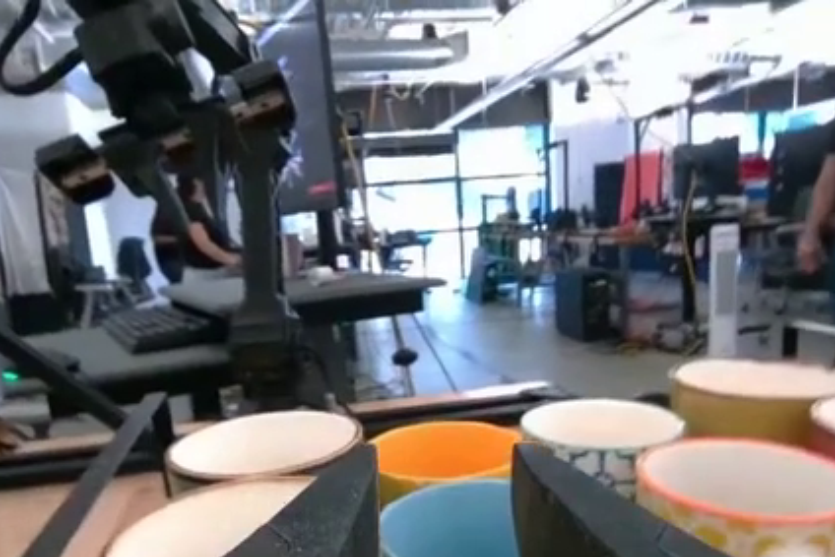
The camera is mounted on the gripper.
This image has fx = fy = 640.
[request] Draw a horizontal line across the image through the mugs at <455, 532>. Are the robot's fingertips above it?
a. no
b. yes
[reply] b. yes
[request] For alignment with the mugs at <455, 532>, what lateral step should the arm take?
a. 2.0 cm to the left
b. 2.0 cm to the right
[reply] b. 2.0 cm to the right
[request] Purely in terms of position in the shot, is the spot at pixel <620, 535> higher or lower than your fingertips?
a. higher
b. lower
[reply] b. lower
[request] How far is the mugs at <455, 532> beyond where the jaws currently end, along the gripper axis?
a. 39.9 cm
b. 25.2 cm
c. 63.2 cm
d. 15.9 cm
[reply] d. 15.9 cm
